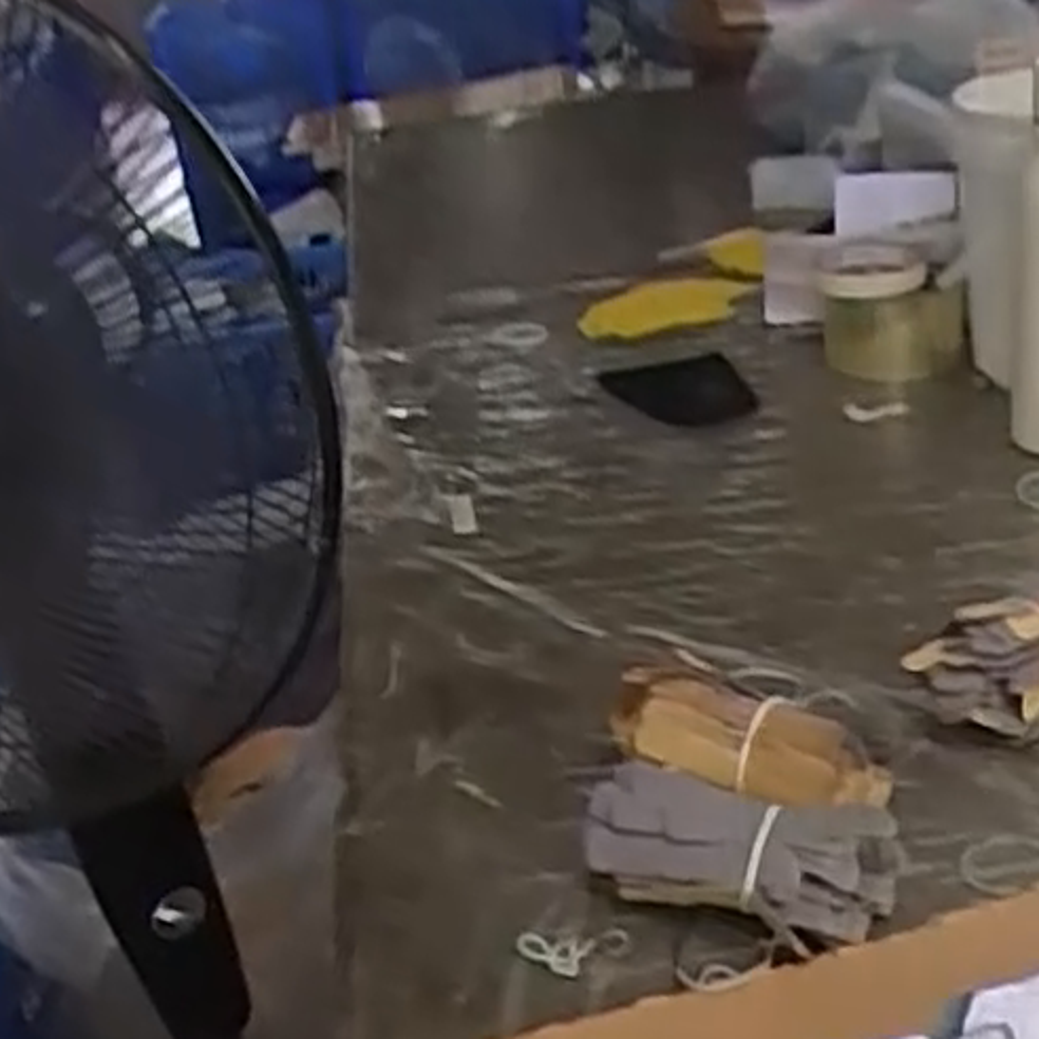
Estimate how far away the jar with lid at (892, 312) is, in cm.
112.5
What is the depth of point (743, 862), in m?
0.555
